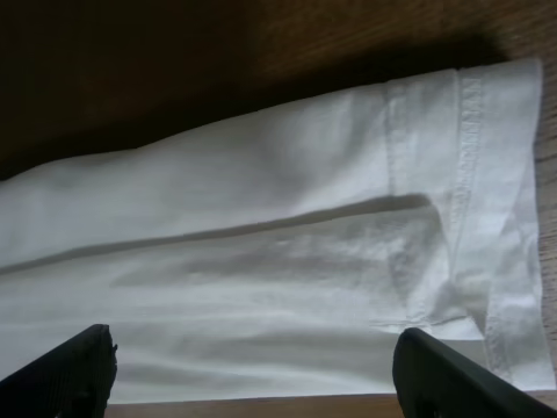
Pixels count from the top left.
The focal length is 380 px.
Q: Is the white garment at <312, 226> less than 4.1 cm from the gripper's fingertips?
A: Nope
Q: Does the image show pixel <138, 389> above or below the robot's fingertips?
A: Below
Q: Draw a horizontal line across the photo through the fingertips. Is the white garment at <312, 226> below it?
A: Nope
